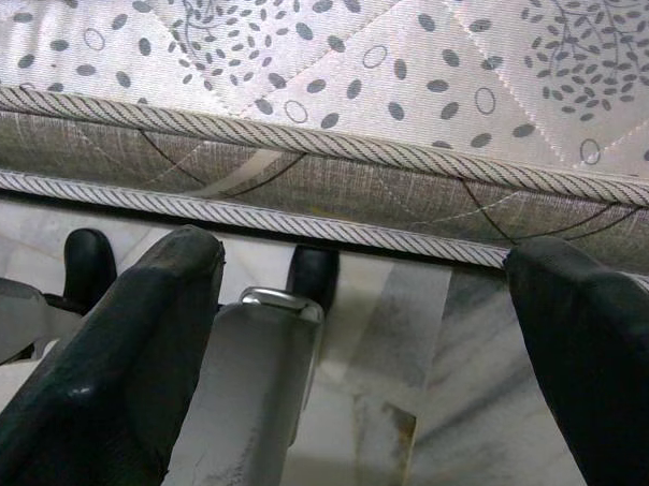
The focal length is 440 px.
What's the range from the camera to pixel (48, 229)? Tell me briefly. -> Estimated at 66.9 cm.
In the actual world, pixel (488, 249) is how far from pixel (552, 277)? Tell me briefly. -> Best guess: 17.4 cm.
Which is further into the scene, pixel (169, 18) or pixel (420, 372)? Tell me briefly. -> That would be pixel (420, 372).
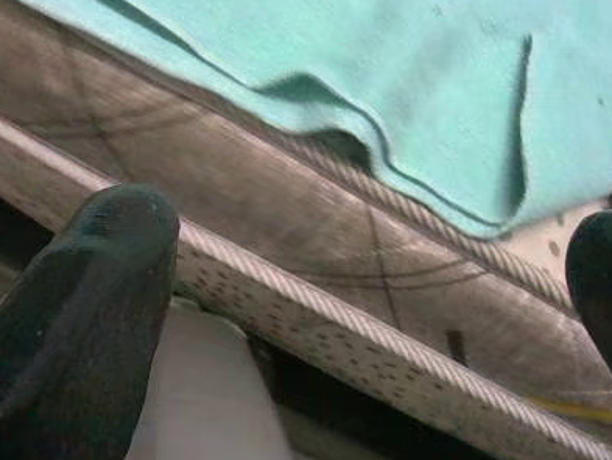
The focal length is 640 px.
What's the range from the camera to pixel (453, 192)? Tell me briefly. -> Estimated at 28.1 cm.
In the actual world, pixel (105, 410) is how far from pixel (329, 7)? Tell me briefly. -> Best guess: 25.1 cm.
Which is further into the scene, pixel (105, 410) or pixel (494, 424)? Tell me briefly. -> That would be pixel (494, 424).
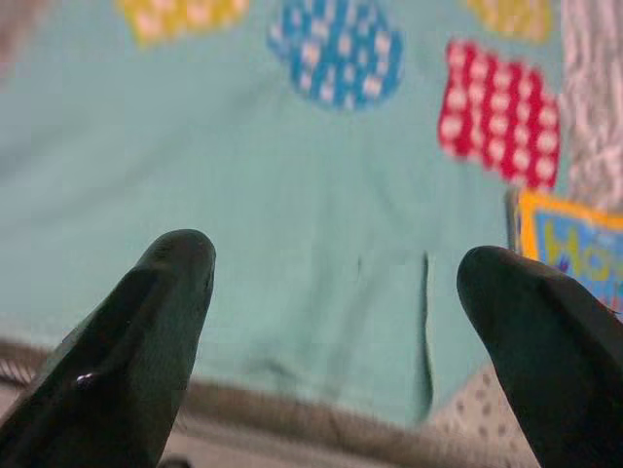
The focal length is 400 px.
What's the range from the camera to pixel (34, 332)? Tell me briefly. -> Estimated at 23.5 cm.
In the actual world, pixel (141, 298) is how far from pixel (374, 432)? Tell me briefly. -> Best guess: 26.1 cm.
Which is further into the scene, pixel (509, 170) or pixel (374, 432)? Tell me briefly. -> That would be pixel (509, 170).
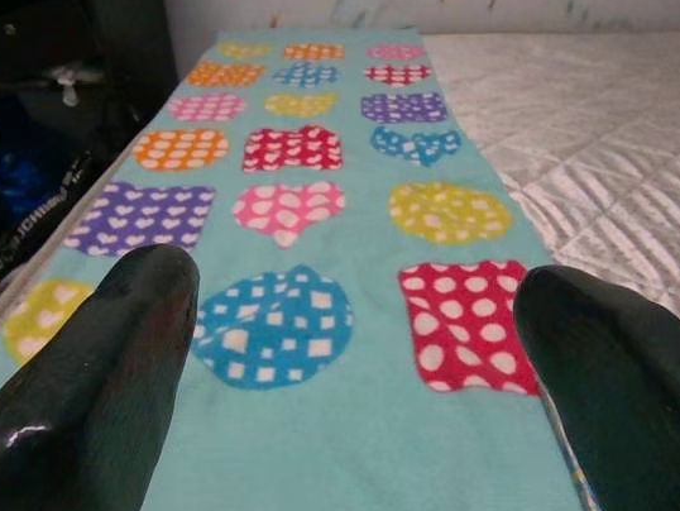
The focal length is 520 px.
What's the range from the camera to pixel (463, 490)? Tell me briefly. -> Estimated at 30.1 cm.
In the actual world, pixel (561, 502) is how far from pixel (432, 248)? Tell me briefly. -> Best guess: 26.5 cm.
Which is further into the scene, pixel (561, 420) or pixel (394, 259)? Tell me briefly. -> That would be pixel (394, 259).
